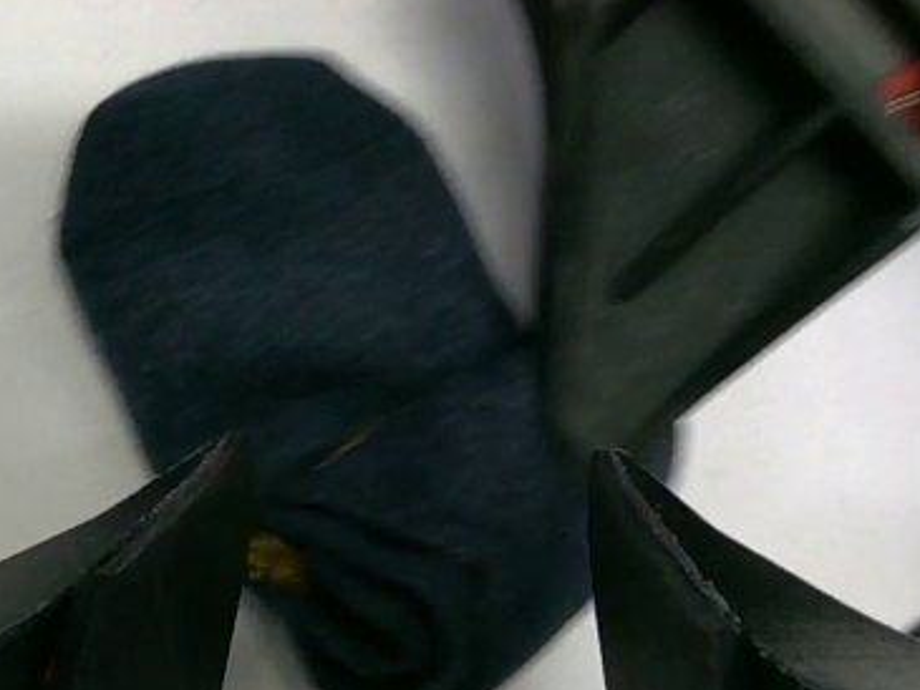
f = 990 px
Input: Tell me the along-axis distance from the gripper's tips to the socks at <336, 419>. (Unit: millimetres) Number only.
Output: 15
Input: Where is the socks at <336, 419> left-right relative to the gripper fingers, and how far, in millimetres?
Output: left by 15
